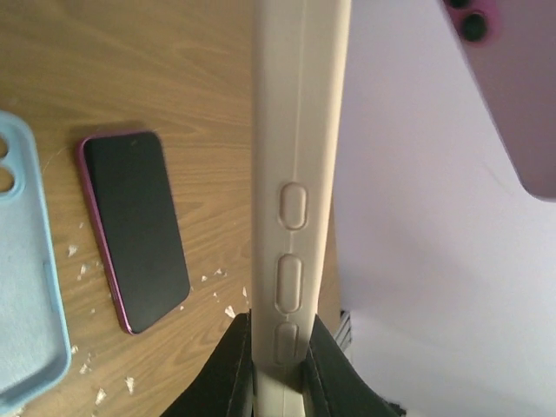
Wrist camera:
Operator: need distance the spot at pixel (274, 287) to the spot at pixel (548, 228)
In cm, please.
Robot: It comes to 76.2 cm.
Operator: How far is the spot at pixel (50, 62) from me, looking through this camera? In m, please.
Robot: 0.204 m.
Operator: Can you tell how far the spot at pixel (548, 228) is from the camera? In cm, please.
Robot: Around 62.8 cm.
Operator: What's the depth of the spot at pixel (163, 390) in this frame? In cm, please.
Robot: Estimated at 28.1 cm.
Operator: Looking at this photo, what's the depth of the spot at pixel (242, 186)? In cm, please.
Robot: About 40.2 cm from the camera.
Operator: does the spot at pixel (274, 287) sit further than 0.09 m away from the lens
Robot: no
